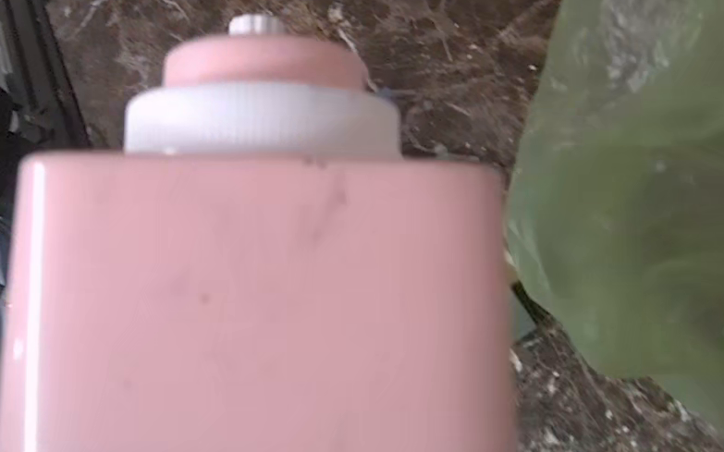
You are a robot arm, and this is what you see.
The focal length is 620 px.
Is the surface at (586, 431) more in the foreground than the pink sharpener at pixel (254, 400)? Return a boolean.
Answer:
False
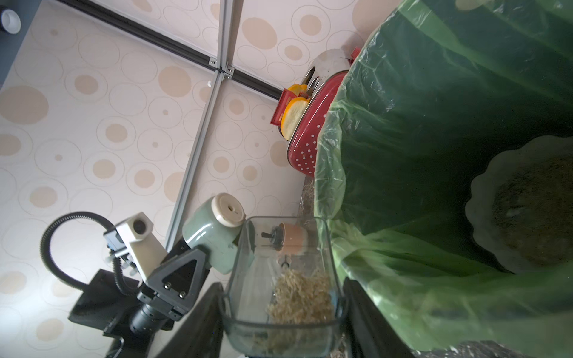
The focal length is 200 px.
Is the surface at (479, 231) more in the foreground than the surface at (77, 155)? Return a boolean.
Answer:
True
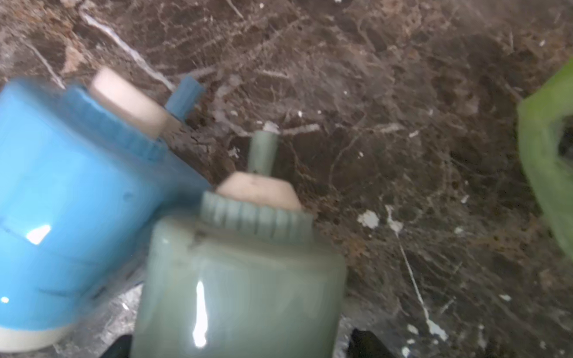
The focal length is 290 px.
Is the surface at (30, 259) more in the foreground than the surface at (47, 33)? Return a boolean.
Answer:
True
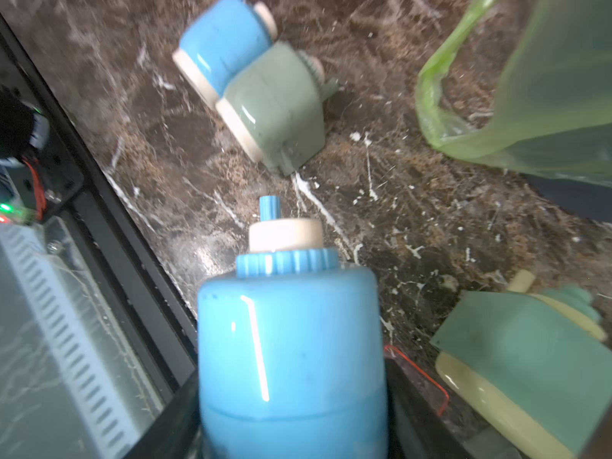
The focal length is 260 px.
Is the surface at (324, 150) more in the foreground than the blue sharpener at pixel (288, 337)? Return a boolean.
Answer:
False
